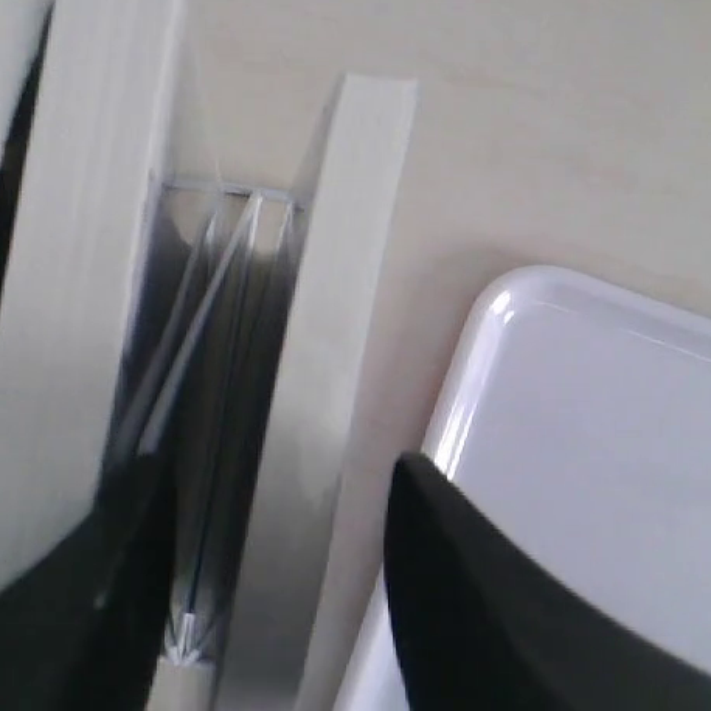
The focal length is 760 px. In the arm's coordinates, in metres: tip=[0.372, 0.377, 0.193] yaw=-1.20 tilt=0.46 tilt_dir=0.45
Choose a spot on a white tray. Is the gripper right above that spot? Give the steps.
White tray: at (610, 423)
Going straight down, the gripper lands at: (286, 509)
Offset right in the image ≈ 0.127 m
Offset up in the image ≈ 0.006 m
Image right, in the arm's axes = (cos(yaw), sin(yaw)) = (cos(-1.20), sin(-1.20)) = (0.362, -0.932)
Image up, in the arm's axes = (-sin(yaw), cos(yaw)) = (0.932, 0.362)
Move = offset right * image right + offset up * image up = 0.127 * (0.362, -0.932) + 0.006 * (0.932, 0.362) = (0.052, -0.116) m
New position = tip + move = (0.372, 0.377) + (0.052, -0.116) = (0.424, 0.261) m
Length of the move = sqrt(0.052^2 + (-0.116)^2) = 0.127 m
Lined up (within 0.02 m)? 0.127 >= 0.02, so no
